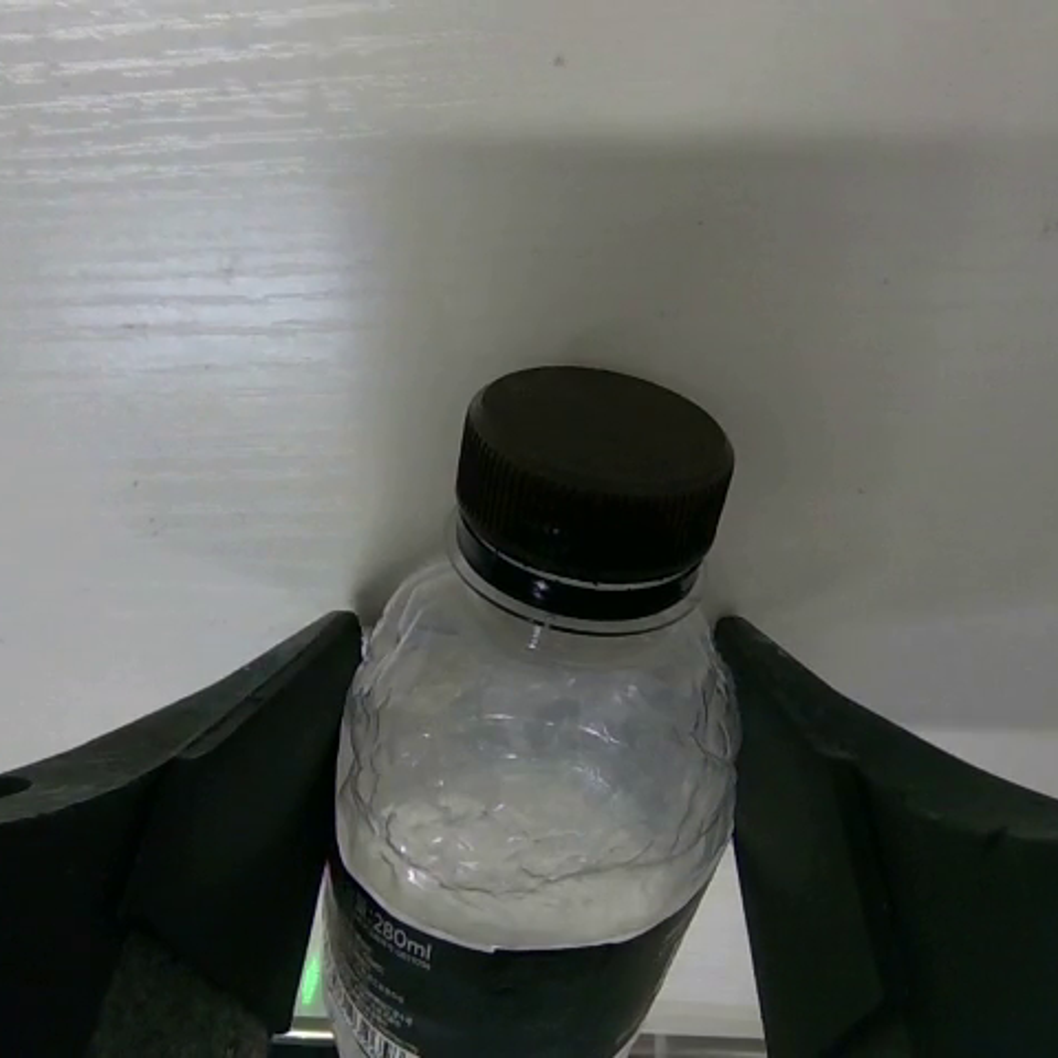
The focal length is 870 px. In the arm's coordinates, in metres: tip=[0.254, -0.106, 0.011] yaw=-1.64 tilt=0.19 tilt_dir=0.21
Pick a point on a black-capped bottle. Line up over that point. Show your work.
Black-capped bottle: at (538, 772)
Where the gripper would land: (534, 633)
Gap right in the picture ≈ 0.004 m
Gap up in the picture ≈ 0.015 m (measured parallel to the ground, though from here the point appears below the landing spot)
Picture right, in the arm's axes = (cos(yaw), sin(yaw)) = (cos(-1.64), sin(-1.64)) = (-0.069, -0.998)
Picture up, in the arm's axes = (-sin(yaw), cos(yaw)) = (0.998, -0.069)
Move = gap right * picture right + gap up * picture up = 0.004 * (-0.069, -0.998) + 0.015 * (0.998, -0.069) = (0.015, -0.005) m
New position = tip + move = (0.254, -0.106) + (0.015, -0.005) = (0.269, -0.111) m
Distance to move = sqrt(0.015^2 + (-0.005)^2) = 0.016 m
Lined up before moving (within 0.02 m)? 0.016 < 0.02, so yes
